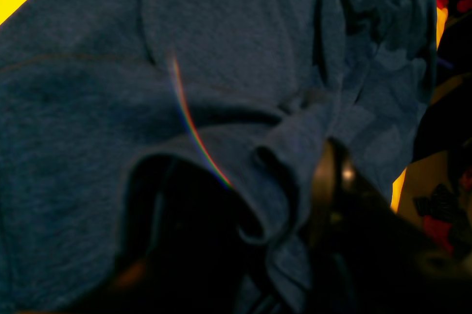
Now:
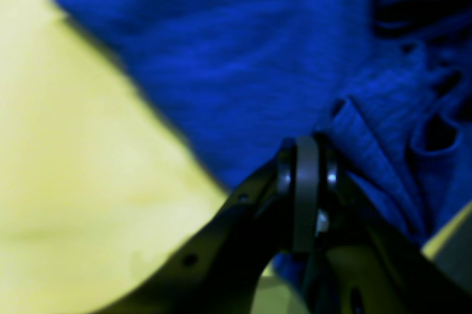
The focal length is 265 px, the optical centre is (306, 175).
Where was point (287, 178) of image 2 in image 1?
moved
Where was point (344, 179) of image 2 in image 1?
on the gripper
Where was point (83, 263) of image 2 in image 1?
out of view
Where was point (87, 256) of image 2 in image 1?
out of view
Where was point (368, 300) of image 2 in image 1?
on the gripper
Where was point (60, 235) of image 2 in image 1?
out of view
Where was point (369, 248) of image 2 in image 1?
on the gripper
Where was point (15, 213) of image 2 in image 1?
out of view
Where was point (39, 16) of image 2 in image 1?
out of view
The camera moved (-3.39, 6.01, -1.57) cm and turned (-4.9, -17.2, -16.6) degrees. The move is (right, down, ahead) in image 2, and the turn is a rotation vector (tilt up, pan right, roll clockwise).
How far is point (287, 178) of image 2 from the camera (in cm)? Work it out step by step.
In image 1: it moved, so can't triangulate
Depth ≈ 9.2 cm
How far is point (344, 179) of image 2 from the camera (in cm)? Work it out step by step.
In image 1: it moves with the camera, so can't triangulate
Depth ≈ 9.5 cm
